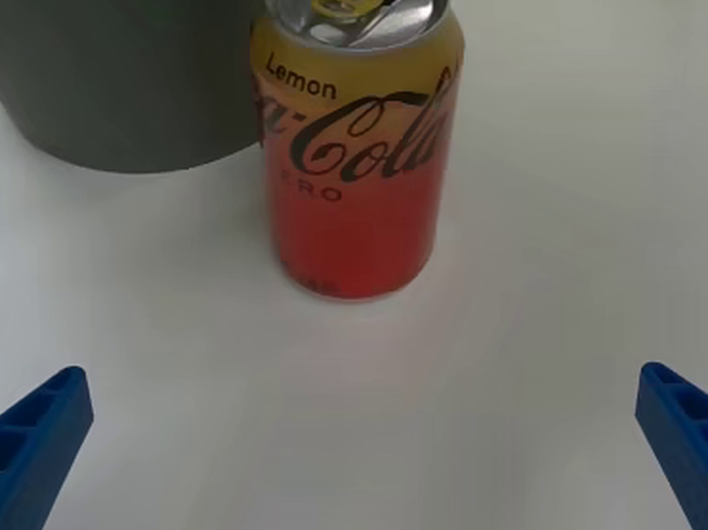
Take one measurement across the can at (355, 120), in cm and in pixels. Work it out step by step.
True size ≈ 5.8 cm
Edges: (262, 120), (451, 120)
Apparent size = 451 - 262 = 189 px
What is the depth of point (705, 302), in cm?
29.3
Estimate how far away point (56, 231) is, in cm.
30.8
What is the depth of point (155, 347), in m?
0.274
